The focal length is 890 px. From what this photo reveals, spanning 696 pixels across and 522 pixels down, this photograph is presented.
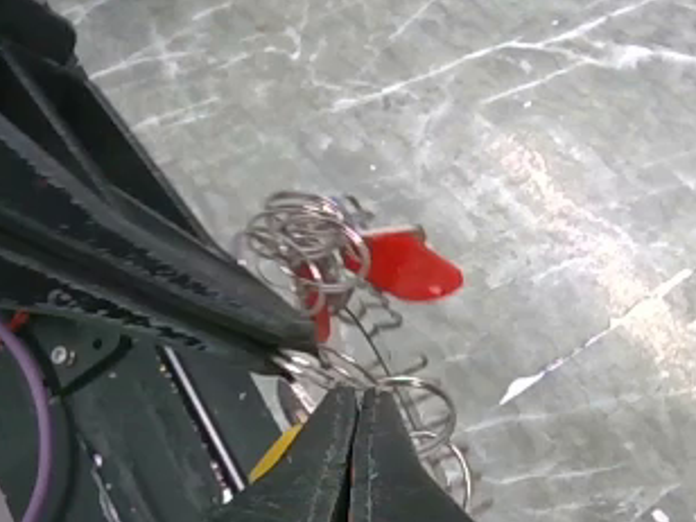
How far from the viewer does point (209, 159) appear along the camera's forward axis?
53.5 centimetres

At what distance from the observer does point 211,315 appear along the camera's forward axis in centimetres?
15.6

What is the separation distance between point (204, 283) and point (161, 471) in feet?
1.151

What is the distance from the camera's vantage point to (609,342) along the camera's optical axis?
419mm

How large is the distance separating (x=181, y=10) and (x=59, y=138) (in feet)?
1.460

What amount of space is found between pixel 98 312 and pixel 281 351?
3.3cm

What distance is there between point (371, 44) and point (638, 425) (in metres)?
0.263

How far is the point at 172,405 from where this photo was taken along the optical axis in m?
0.489

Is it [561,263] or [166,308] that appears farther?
[561,263]

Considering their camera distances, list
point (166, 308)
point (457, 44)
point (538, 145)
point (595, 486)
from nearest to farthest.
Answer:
1. point (166, 308)
2. point (595, 486)
3. point (538, 145)
4. point (457, 44)

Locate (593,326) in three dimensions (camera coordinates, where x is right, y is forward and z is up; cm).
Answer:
(11.9, 42.4, -3.2)

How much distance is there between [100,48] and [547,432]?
1.255 ft

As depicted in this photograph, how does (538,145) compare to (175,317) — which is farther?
(538,145)

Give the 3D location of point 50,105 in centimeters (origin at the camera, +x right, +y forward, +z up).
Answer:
(-5.5, 16.7, 2.9)

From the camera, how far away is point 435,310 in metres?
0.455

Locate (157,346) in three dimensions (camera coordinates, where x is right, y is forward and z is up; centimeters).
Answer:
(-10.7, 50.6, -4.9)

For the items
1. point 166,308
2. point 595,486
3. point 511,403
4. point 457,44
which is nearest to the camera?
point 166,308

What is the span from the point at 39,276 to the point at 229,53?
0.431m

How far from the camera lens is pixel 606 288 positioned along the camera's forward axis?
42.7 cm

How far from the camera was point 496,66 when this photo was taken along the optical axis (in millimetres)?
488

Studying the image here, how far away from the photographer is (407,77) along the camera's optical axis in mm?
505

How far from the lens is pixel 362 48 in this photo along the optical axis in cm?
52.3

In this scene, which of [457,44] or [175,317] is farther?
[457,44]
